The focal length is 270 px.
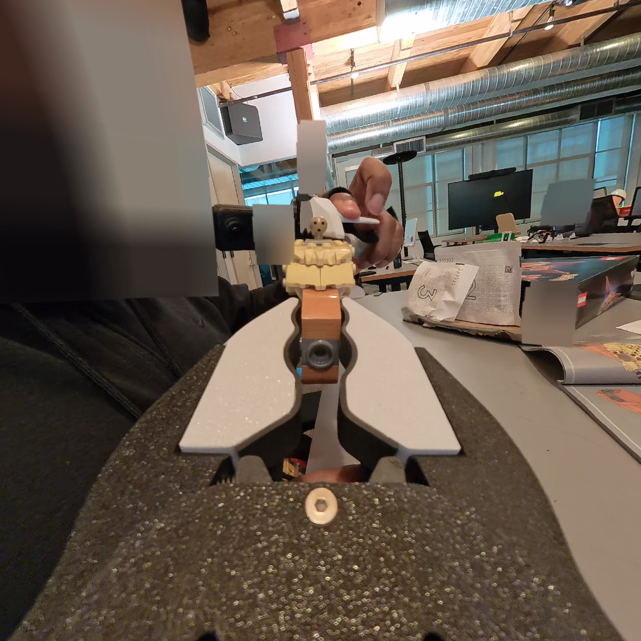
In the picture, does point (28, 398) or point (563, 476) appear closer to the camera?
point (28, 398)

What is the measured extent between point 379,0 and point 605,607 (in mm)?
3363

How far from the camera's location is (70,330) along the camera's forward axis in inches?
6.08

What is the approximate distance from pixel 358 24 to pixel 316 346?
371.9 cm

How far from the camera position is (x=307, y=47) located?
2.67m

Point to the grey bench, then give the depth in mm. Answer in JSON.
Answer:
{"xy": [492, 399], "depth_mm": 288}

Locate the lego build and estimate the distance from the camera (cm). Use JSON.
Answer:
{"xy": [319, 305], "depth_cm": 11.5}

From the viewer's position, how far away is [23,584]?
9.6 cm

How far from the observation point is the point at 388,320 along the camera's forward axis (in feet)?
1.99

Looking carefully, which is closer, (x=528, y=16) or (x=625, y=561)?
(x=625, y=561)

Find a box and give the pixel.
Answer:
(589,281)

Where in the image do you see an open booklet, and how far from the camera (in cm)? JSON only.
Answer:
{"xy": [603, 361], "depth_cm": 27.0}

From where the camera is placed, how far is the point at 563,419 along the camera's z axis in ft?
0.80

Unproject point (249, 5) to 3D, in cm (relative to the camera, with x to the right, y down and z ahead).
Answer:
(-67.7, -299.0, 255.5)

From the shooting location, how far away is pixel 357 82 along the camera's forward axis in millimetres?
4363

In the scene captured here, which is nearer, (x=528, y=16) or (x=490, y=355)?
(x=490, y=355)

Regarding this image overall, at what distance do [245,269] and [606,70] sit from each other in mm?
5913

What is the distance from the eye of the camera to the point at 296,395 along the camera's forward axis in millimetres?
76

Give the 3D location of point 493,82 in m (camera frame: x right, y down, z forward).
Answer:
(2.506, -3.437, 3.886)

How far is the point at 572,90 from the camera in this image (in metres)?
4.22

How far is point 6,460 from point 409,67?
586.5cm
